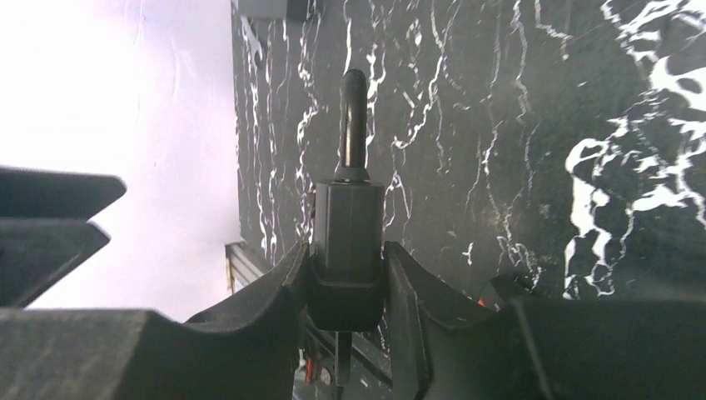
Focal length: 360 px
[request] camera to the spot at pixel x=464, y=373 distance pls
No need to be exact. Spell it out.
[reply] two inches
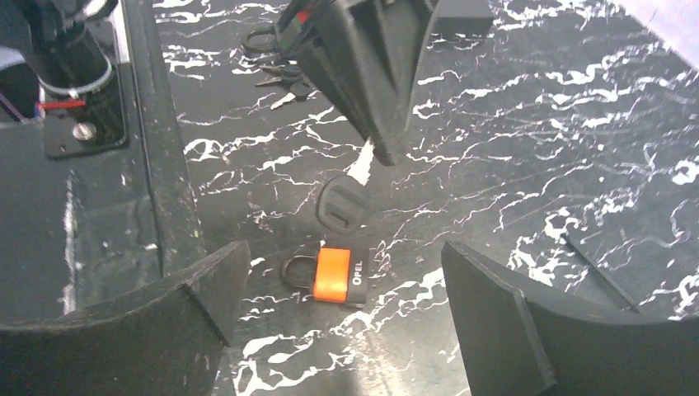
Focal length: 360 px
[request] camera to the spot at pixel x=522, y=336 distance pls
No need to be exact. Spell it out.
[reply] three inches
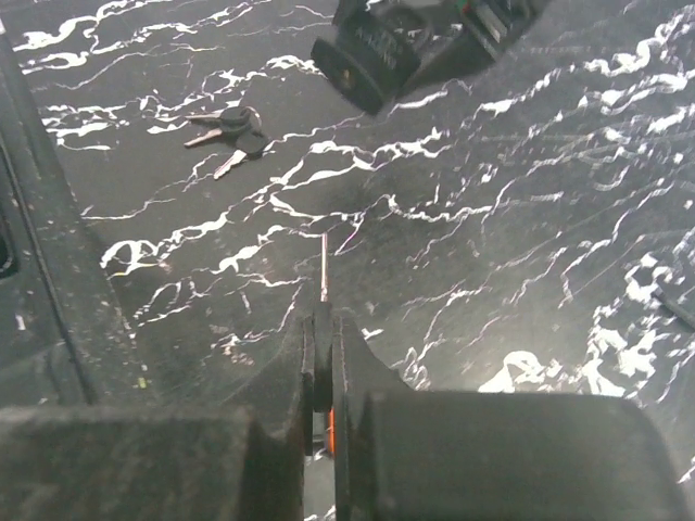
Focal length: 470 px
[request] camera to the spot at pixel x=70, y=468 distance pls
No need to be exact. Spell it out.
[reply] one inch
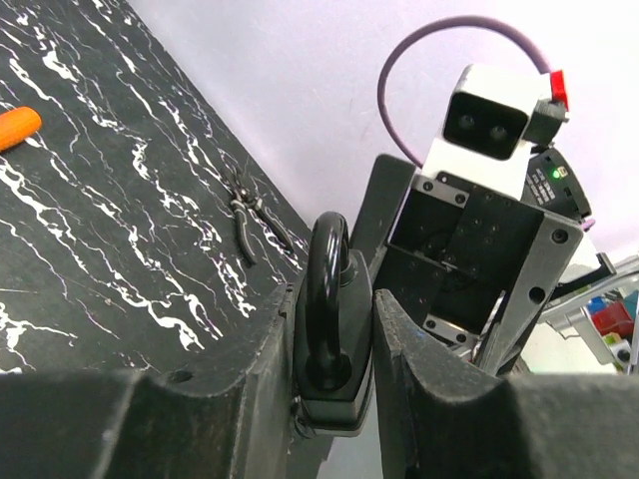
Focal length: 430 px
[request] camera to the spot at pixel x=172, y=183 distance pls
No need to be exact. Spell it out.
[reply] twenty-three inches
